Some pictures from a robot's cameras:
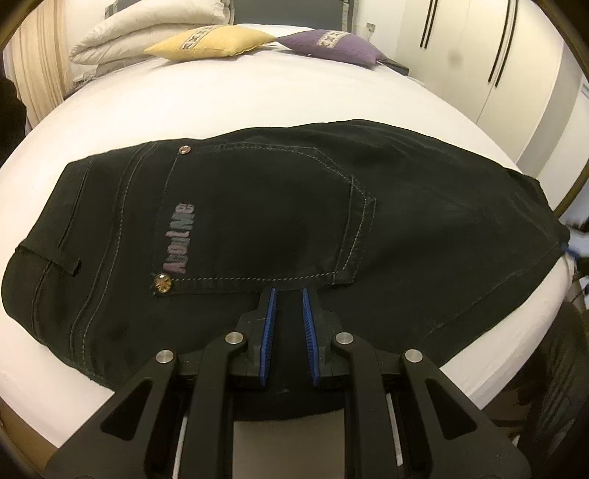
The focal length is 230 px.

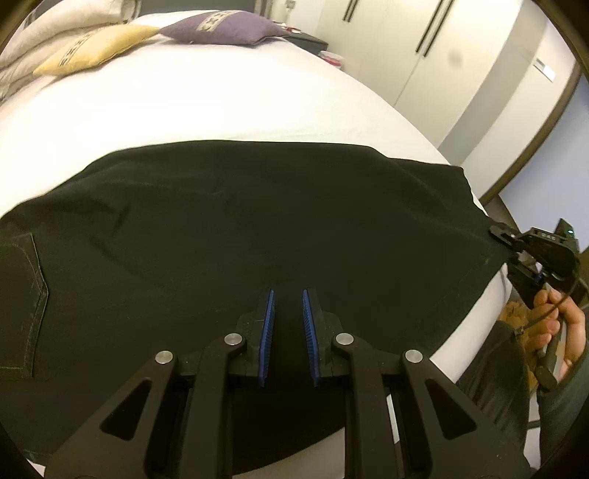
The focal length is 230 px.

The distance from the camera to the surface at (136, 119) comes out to 27.9cm.
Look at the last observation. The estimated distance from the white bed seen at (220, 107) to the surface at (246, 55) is 42.7cm.
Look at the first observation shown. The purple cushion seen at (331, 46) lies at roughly 68.5cm from the camera.
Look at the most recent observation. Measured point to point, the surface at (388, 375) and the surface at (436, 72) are 161.2cm apart.
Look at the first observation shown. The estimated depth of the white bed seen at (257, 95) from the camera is 39.3cm.
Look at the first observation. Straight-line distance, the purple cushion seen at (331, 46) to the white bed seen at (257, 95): 62.4cm.
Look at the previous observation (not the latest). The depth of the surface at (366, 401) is 5.1cm.
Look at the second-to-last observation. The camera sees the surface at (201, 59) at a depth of 66.4cm.
